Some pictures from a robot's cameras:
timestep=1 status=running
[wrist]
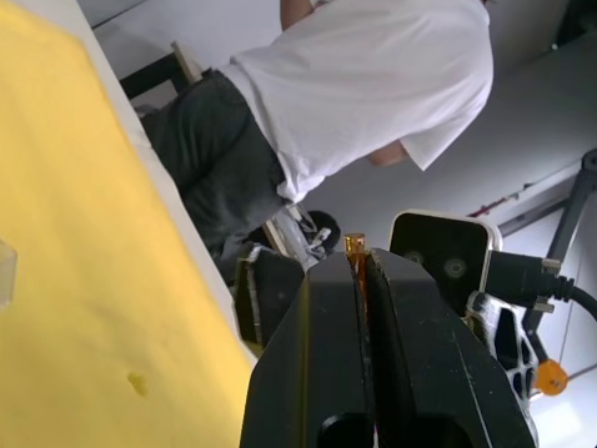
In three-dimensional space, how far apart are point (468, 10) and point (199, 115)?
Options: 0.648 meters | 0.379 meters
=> 0.648 meters
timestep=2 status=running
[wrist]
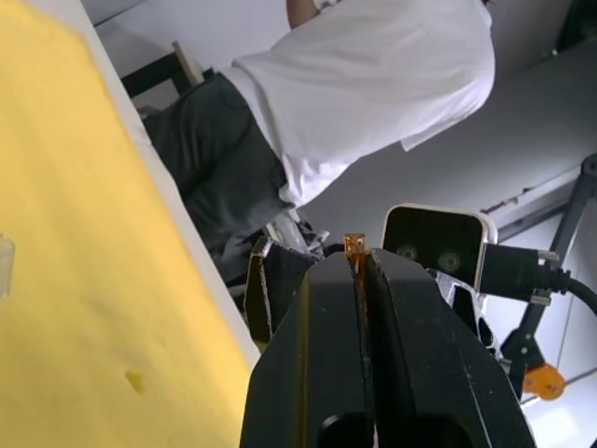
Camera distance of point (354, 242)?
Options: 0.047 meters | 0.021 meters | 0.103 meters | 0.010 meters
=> 0.103 meters
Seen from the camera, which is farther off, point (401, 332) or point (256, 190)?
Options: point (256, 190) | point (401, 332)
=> point (256, 190)
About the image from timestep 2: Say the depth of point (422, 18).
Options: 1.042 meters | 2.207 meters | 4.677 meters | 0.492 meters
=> 1.042 meters
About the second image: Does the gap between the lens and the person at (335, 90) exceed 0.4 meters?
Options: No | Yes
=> Yes
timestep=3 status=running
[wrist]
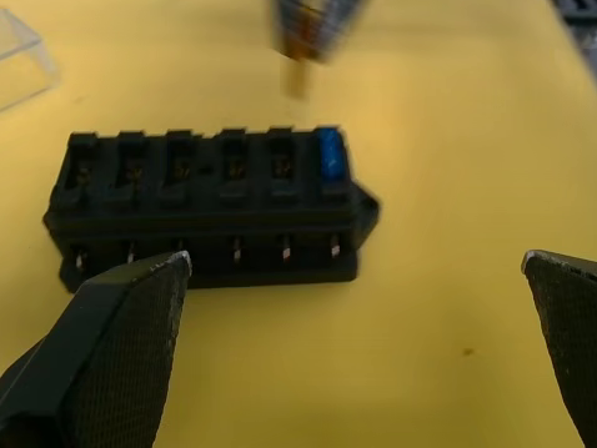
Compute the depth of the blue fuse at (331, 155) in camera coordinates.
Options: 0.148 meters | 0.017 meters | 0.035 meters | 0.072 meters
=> 0.148 meters
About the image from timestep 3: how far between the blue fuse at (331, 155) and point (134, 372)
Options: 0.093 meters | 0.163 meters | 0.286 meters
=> 0.093 meters
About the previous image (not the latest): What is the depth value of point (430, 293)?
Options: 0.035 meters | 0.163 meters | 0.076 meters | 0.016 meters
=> 0.076 meters
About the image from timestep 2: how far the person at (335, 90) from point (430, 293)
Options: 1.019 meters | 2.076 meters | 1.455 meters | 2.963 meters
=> 1.019 meters
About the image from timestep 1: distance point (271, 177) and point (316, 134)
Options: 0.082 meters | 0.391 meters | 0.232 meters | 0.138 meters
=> 0.138 meters
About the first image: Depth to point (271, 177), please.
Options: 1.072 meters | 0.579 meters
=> 1.072 meters
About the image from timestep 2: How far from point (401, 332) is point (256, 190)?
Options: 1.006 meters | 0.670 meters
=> 1.006 meters
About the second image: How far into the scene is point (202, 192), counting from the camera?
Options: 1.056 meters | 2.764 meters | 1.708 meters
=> 1.056 meters
